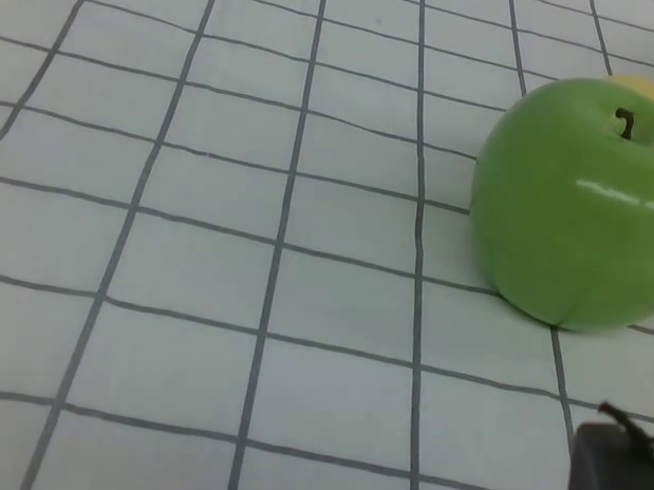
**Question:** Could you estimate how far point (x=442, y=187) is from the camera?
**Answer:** 369 millimetres

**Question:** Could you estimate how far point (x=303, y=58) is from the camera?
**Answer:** 413 millimetres

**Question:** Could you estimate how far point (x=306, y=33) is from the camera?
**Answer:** 428 millimetres

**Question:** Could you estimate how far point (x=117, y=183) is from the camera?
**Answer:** 324 millimetres

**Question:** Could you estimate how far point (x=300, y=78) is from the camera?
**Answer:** 400 millimetres

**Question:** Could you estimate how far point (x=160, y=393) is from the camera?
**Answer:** 265 millimetres

